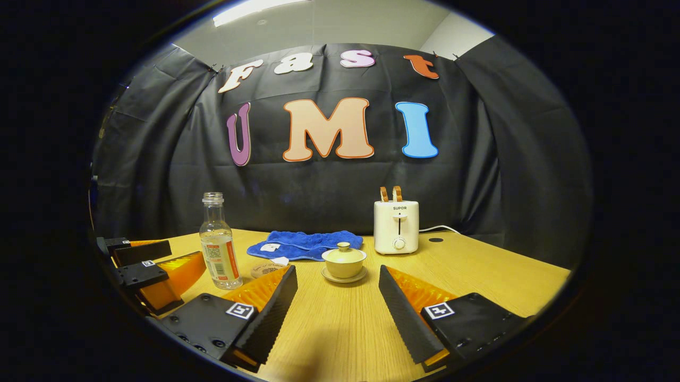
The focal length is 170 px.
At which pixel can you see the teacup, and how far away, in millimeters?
(343, 263), 289 millimeters

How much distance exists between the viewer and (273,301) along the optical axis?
0.08m

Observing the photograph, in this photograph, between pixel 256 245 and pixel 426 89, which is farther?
pixel 426 89

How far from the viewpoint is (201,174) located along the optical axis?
0.69 metres

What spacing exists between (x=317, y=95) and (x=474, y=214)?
3.130 feet

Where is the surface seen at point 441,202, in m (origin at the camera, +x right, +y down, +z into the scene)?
(0.434, 0.035, 0.637)

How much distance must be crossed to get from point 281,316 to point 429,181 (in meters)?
0.71

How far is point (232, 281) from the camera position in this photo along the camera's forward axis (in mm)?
220

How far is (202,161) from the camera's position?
687 millimetres

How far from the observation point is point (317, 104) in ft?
2.13

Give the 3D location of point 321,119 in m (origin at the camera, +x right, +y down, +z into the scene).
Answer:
(-0.082, -0.359, 0.641)

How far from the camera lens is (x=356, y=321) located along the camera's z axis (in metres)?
0.18

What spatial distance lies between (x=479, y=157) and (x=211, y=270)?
1.01m

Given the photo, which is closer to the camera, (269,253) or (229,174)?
(269,253)

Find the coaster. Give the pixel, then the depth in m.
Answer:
[265, 269], 0.336 m

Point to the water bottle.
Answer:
(217, 244)

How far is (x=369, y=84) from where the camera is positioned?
64.5 cm

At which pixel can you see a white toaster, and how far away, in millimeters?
(396,225), 440 millimeters

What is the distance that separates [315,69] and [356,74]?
217 mm

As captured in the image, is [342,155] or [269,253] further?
[342,155]

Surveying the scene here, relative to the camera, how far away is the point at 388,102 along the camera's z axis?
644mm

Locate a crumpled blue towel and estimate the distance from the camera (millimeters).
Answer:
(305, 243), 498 millimeters
